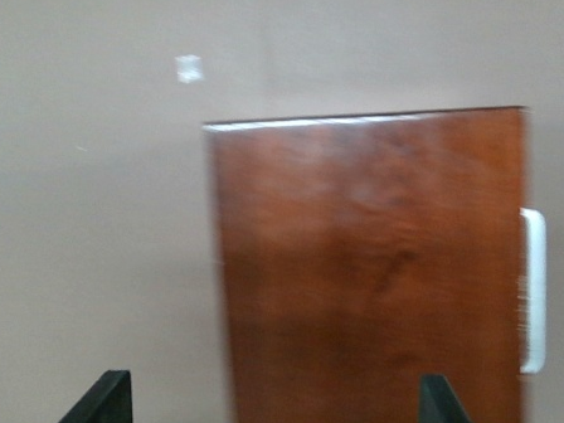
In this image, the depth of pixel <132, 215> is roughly sixty-one centimetres.
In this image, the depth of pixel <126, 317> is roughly sixty-three centimetres.
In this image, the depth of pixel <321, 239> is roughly forty centimetres.
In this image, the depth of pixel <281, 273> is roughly forty centimetres.
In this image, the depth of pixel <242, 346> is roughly forty-one centimetres.
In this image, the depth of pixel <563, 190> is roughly fifty-nine centimetres.
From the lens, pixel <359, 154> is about thirty-nine centimetres away.
